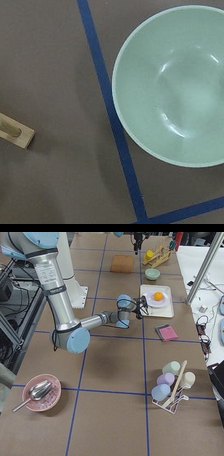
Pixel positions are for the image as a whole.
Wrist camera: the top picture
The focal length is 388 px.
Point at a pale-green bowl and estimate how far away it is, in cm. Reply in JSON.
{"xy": [194, 87], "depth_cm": 35.7}
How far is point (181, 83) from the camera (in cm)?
35.7
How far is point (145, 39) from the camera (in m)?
0.327
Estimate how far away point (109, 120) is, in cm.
36.6
